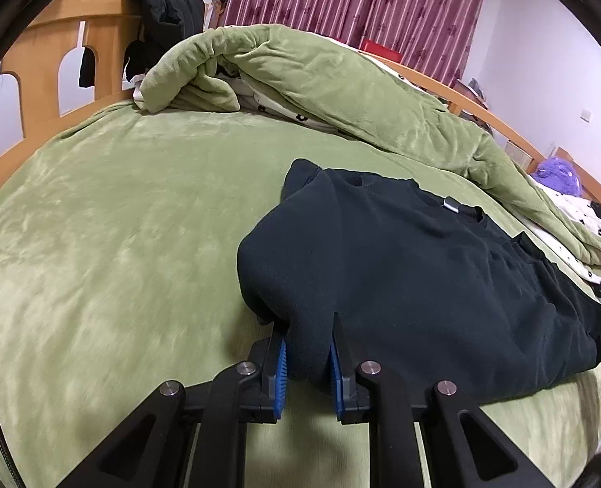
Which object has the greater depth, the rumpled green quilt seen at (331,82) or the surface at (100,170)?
the rumpled green quilt seen at (331,82)
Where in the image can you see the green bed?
(105,217)
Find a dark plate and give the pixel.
I don't see any dark plate in this image.
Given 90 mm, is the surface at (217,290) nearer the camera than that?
no
